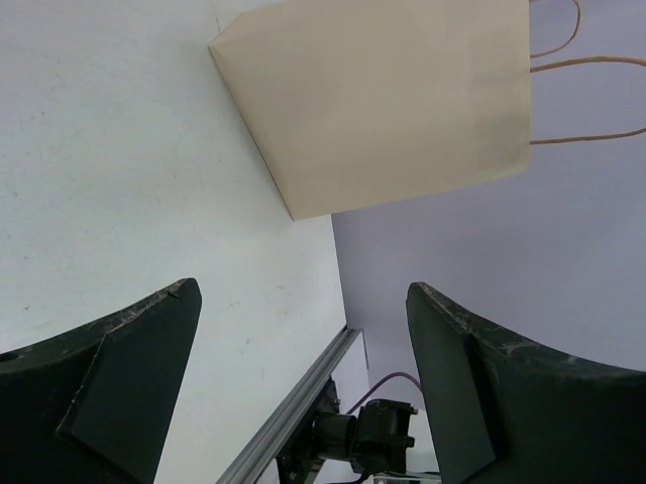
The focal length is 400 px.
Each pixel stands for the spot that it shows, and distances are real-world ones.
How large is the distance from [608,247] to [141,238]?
69.4 centimetres

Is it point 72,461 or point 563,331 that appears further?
point 563,331

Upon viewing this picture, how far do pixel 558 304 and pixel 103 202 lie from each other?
714 millimetres

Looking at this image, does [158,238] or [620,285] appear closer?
[158,238]

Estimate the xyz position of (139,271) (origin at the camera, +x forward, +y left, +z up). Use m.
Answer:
(0.320, 0.142, -0.021)

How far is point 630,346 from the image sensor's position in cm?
65.9

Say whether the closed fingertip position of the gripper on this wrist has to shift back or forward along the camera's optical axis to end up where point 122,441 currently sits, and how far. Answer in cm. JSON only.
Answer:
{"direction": "back", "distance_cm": 5.6}

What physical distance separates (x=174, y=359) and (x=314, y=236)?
53.7 cm

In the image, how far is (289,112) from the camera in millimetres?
468

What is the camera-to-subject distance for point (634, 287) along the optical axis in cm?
63.6

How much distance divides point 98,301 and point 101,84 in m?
0.16

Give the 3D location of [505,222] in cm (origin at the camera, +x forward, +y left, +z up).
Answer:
(69.2, -33.3, 4.1)

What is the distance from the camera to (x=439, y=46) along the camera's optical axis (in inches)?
15.63

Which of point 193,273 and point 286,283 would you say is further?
point 286,283

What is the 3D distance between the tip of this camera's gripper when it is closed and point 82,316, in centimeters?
19.9

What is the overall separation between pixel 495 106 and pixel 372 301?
48.2cm

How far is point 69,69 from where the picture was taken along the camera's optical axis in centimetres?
27.6

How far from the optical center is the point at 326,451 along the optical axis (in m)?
0.55

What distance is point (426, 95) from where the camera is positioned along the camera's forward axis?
0.43 metres

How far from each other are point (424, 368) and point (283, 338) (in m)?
0.42

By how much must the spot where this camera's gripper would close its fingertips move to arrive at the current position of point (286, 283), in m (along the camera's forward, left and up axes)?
(0.402, 0.035, -0.036)

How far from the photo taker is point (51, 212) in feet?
0.84

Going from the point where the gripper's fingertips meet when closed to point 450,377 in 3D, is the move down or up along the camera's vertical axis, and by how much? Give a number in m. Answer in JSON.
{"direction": "down", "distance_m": 0.017}

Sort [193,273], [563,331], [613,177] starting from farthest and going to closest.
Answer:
[563,331] > [613,177] > [193,273]

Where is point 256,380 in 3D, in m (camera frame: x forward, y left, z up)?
(0.464, 0.069, -0.158)

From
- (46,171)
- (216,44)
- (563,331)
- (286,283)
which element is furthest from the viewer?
(563,331)

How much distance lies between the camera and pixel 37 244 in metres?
0.25
